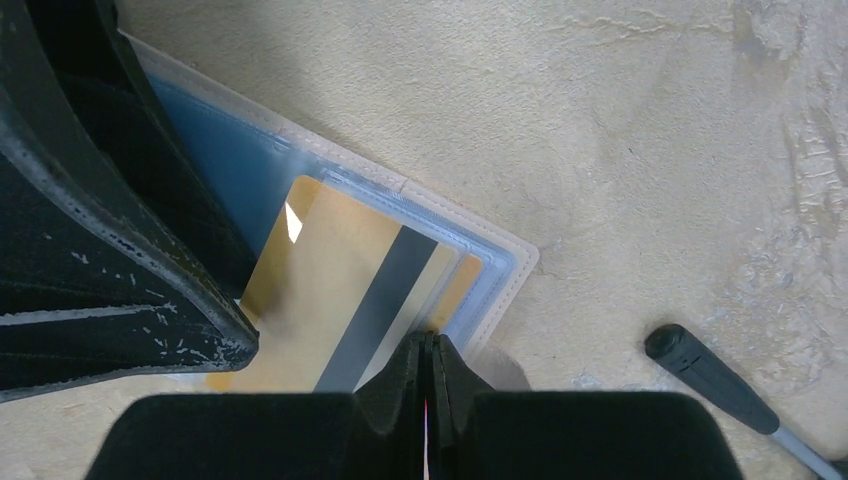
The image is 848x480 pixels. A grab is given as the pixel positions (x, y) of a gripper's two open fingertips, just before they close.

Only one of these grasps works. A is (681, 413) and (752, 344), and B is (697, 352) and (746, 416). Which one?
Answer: A

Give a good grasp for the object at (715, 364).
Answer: [[679, 404], [744, 346]]

